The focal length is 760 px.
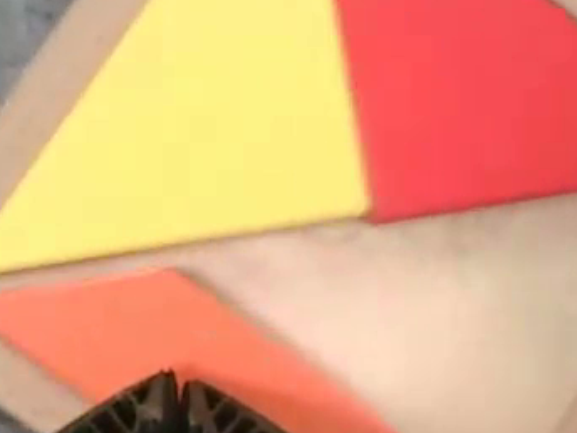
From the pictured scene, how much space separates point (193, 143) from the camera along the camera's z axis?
127 millimetres

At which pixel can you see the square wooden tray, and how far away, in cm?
(519,311), 14.3 cm

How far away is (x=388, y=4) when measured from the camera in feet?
0.440

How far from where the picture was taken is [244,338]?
129 mm

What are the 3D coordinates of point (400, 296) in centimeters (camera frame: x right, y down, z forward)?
(2.0, 1.4, 13.9)

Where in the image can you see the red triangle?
(485, 59)

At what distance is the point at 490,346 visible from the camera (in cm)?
14.2

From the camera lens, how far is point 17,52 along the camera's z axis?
132 mm

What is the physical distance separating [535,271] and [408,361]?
1.12 inches

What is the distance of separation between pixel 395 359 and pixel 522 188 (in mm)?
37

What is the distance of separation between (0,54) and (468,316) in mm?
95

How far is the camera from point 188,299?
0.128 meters

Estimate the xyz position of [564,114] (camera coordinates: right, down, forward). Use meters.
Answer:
(0.047, -0.017, 0.139)

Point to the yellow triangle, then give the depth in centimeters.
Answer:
[200, 109], 12.7 centimeters

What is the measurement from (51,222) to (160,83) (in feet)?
0.096

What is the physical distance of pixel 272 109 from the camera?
130mm

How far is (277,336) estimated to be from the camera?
13.4 cm
